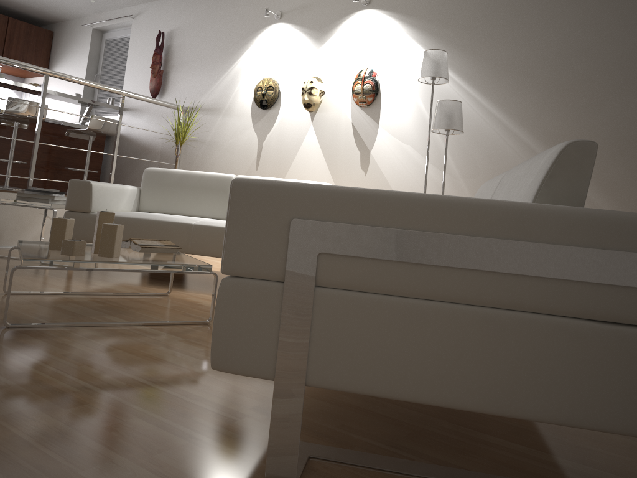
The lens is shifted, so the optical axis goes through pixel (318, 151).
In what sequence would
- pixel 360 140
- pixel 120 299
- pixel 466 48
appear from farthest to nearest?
1. pixel 360 140
2. pixel 466 48
3. pixel 120 299

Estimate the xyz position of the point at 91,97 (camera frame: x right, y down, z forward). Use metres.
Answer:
(-2.97, -0.71, 7.14)

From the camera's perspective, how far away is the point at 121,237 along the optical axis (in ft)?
7.61

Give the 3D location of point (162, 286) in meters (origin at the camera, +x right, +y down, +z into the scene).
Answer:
(-0.91, 0.79, 3.20)

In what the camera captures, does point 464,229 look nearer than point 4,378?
Yes

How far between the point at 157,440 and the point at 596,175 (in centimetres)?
319

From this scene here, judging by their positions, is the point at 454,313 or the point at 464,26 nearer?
the point at 454,313

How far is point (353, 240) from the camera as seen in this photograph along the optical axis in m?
1.07

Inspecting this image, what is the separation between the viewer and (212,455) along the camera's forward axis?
1133 millimetres

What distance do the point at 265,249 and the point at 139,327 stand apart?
1.33 meters

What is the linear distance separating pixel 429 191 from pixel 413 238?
3155 mm

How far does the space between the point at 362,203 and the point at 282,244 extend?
0.18 metres

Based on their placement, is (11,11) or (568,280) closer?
(568,280)

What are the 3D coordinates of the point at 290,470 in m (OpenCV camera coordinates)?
(-0.05, 0.61, 1.03)

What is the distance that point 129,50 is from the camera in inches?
260

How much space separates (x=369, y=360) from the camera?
3.41 feet

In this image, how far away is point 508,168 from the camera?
3.82 metres

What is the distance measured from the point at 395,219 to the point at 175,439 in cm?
69

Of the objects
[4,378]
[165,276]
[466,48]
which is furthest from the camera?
[466,48]

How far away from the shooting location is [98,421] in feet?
4.08

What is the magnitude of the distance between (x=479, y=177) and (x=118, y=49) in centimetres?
505

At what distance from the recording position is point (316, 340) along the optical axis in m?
1.06

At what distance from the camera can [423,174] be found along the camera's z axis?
164 inches
